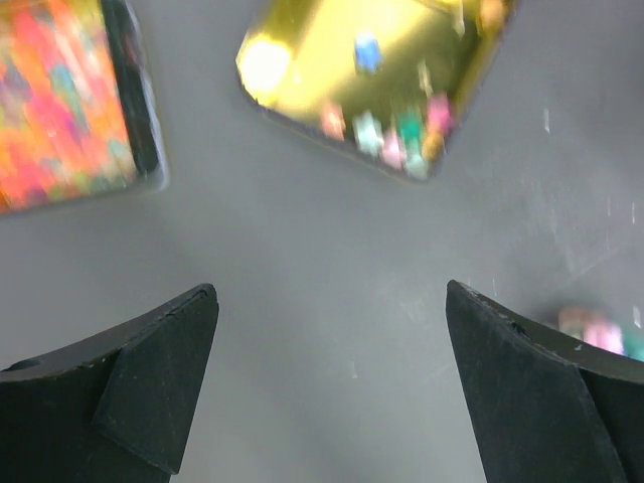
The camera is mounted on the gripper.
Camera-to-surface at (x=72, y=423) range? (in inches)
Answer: 2.7
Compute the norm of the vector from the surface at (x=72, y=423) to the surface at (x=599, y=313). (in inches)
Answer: 15.5
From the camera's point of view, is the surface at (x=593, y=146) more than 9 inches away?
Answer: Yep.
